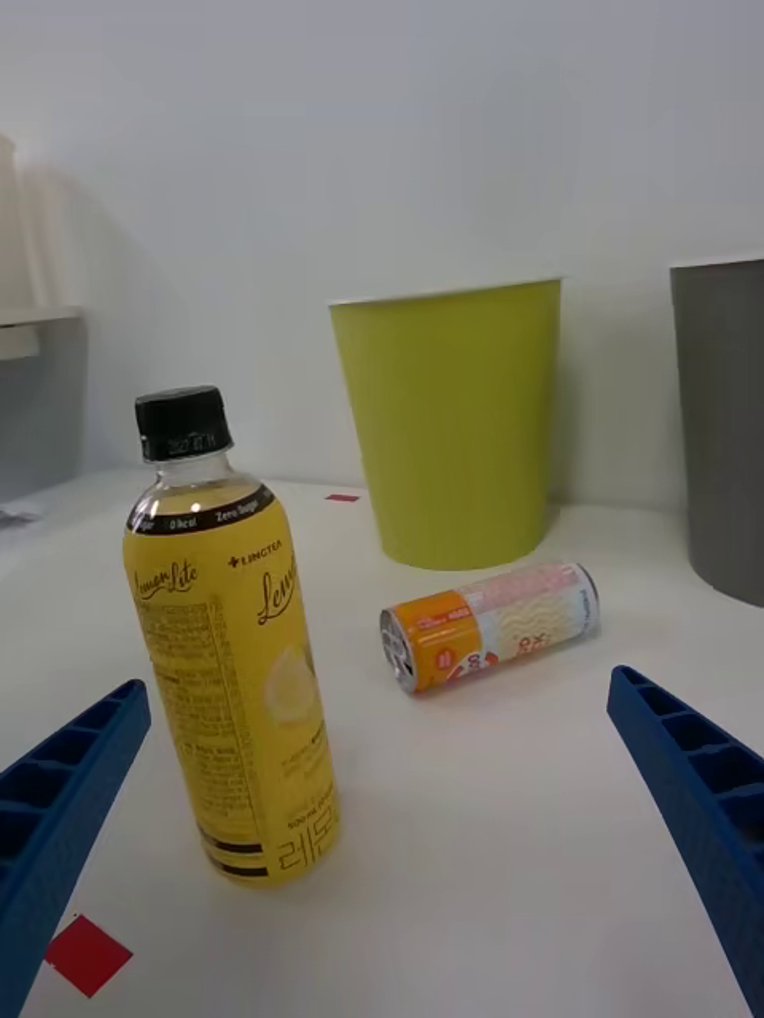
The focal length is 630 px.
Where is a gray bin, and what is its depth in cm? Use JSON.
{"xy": [726, 422], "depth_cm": 39.9}
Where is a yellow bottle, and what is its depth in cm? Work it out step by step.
Position in the image: (234, 651)
Opposite edges: (149, 652), (304, 621)
Span in the image = √((304 - 149)² + (652 - 621)²) = 158 px
Physical span ≈ 5.8 cm
Distance = focal length × physical span / span in the image = 630 × 5.8 / 158 = 23.1 cm
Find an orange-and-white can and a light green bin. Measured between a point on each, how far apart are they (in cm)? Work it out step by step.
Orange-and-white can: at (491, 622), depth ≈ 37.2 cm
Light green bin: at (452, 422), depth ≈ 48.9 cm
Difference in the image plane ≈ 13.6 cm
Depth difference = 48.9 - 37.2 = 11.7 cm
Distance = √(difference in the image plane² + depth difference²) = √(13.6² + 11.7²) = 17.9 cm
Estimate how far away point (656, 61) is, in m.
0.49
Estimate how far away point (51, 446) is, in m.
1.15
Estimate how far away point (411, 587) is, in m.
0.52
